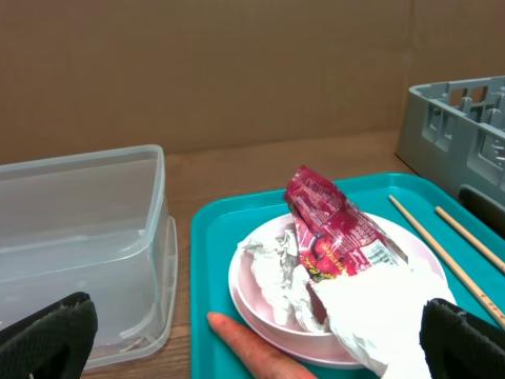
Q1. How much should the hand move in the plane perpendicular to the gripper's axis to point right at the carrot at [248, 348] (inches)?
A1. Left by 0.3 in; down by 5.3 in.

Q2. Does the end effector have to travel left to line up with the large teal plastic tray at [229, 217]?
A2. Yes.

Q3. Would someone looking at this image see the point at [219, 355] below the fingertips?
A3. Yes.

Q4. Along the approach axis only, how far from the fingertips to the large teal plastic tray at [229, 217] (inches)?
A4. Around 11.6 in.

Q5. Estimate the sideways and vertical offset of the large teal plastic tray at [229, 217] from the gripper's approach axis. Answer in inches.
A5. Left by 1.5 in; down by 5.7 in.

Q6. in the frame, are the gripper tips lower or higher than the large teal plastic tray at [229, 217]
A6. Lower.

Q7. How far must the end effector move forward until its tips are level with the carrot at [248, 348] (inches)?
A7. Around 3.8 in.

